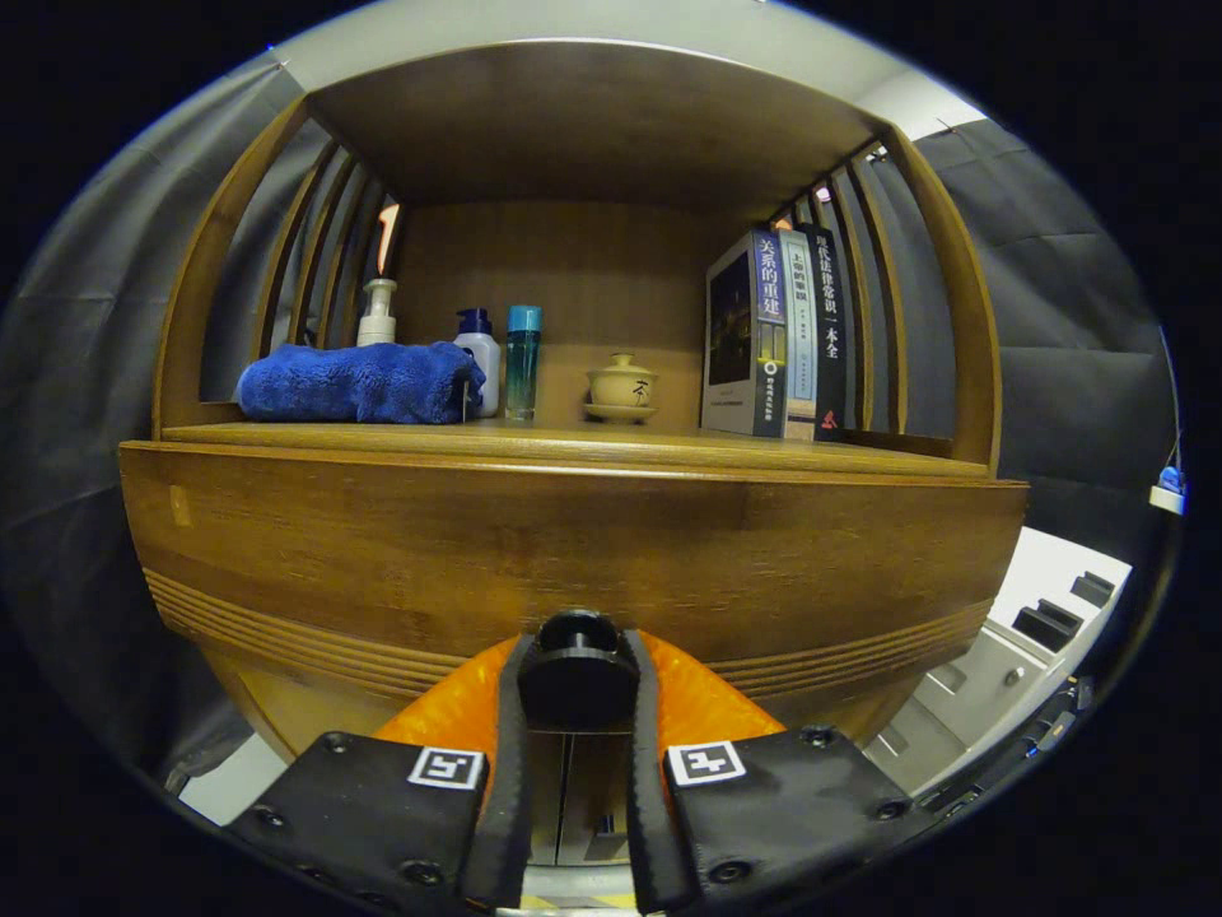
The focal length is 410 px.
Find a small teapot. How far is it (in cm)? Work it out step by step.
Location: (621, 383)
Edges: (589, 380), (654, 380)
Size in pixels = 654 − 589 = 65 px
Actual size ≈ 7.3 cm
Depth = focal length × actual size / size in pixels = 410 × 7.3 / 65 = 46.0 cm
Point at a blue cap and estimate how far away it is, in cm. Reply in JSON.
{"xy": [525, 313], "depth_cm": 44.7}
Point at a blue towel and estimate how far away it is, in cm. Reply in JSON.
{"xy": [383, 383], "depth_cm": 24.7}
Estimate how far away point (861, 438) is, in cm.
31.2
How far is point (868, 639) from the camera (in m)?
0.17
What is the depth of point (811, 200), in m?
0.34
